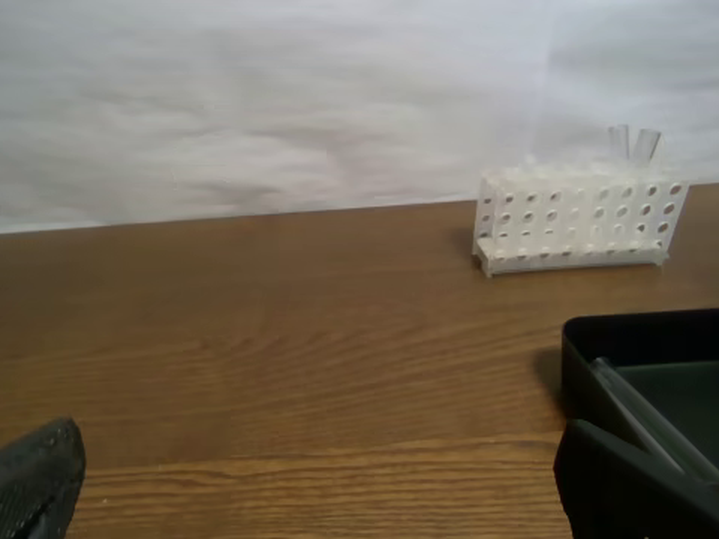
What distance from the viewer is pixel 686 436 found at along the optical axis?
12.31 inches

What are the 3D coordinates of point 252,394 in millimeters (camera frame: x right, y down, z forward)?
(-79, 92, 350)

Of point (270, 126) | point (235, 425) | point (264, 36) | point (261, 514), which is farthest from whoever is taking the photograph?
point (270, 126)

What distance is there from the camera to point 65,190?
1.919 feet

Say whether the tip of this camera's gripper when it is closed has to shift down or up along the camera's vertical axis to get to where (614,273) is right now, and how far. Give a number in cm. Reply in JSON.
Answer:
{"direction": "up", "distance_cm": 3.2}

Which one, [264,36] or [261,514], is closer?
[261,514]

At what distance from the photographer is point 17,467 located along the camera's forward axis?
0.074m

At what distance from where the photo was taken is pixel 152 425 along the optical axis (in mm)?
324

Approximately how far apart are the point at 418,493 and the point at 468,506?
0.090 ft

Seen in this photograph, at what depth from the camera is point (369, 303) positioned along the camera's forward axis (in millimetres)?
451

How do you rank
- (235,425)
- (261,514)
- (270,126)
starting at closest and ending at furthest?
1. (261,514)
2. (235,425)
3. (270,126)

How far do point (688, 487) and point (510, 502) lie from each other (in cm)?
22.8

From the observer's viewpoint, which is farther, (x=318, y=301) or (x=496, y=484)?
(x=318, y=301)

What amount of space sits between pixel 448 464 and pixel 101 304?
0.354 metres

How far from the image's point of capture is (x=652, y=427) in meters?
0.315

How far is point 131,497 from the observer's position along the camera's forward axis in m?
0.276

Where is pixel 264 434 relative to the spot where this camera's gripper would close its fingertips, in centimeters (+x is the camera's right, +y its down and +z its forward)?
(-5.5, 7.4, 22.1)

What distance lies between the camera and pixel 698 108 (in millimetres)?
638

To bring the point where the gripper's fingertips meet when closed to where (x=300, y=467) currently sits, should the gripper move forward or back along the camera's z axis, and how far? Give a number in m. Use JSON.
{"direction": "forward", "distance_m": 0.199}

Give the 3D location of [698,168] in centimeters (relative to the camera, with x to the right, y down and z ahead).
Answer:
(44.6, -13.4, 68.0)

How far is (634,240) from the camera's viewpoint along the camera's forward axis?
0.488 m

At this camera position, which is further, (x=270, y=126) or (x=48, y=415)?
(x=270, y=126)

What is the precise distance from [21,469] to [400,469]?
0.249m

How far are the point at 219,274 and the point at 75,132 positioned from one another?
0.859ft

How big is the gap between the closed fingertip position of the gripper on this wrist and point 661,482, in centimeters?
5.7

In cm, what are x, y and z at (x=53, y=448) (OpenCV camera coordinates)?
(-5.6, 3.3, 8.4)

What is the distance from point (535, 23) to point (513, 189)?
0.237 meters
